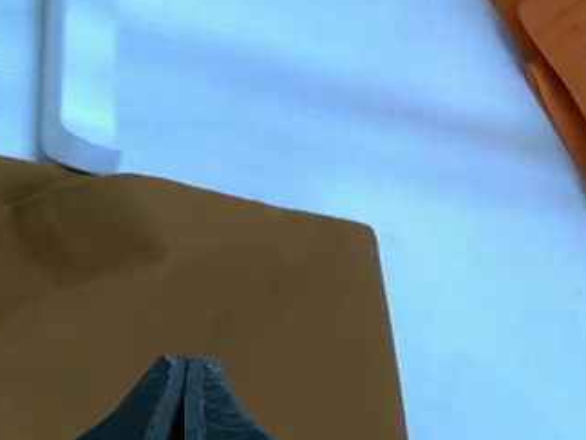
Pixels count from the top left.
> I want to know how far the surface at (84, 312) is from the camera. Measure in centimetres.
Looks like 25.9 centimeters.
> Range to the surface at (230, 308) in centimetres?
It's roughly 30.7 centimeters from the lens.
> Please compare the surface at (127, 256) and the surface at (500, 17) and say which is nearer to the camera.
The surface at (127, 256) is the nearer one.
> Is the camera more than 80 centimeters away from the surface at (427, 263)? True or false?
False.
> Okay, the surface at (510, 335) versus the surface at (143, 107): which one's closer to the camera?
The surface at (143, 107), I think.
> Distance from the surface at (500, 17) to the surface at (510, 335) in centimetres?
They're about 29.4 centimeters apart.
